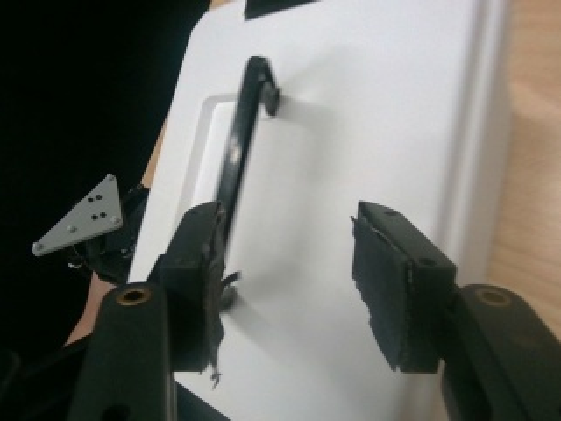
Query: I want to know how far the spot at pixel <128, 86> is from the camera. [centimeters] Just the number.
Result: 110.4
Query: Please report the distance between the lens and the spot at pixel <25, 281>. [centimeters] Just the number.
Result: 103.2
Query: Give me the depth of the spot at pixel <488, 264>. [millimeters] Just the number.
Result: 249
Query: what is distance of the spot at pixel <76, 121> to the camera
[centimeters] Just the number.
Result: 102.9
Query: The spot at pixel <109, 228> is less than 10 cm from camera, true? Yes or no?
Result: no
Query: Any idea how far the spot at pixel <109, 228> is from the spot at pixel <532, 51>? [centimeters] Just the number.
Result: 33.2
